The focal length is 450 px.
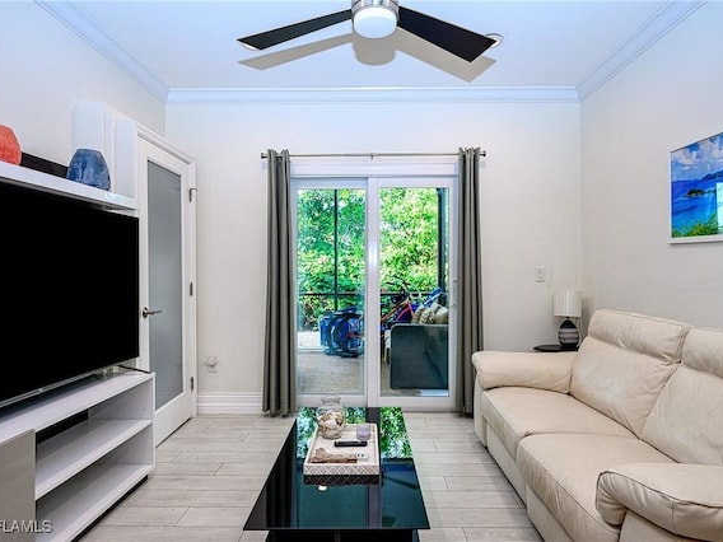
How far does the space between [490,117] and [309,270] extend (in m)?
2.04

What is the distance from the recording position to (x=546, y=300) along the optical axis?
12.7 ft

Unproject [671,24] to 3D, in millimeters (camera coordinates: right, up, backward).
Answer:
(1832, 1455, -2637)

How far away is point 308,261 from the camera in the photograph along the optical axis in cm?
400

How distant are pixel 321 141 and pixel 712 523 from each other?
3.49 meters

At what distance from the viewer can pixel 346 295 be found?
400 cm

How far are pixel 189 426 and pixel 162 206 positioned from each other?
1.72 m

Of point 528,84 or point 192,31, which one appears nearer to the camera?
point 192,31

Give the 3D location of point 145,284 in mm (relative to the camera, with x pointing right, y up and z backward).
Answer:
(-1399, -87, -2972)

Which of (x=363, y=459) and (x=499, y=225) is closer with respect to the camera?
(x=363, y=459)

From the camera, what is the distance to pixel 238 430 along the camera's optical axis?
3.49 metres

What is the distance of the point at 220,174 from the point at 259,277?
947 mm

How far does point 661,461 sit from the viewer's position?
1860 millimetres

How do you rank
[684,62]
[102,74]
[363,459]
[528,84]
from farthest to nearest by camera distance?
1. [528,84]
2. [102,74]
3. [684,62]
4. [363,459]

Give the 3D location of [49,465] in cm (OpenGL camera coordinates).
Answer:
(-139, -86, -204)

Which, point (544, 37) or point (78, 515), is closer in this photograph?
point (78, 515)

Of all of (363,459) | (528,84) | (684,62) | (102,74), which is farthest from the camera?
(528,84)

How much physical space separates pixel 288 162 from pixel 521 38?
194 cm

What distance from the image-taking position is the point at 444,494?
8.07 ft

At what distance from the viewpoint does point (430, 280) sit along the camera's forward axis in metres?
3.94

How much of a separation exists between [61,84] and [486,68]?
9.26ft

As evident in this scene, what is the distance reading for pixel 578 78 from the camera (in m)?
3.58

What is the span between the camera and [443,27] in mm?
2039
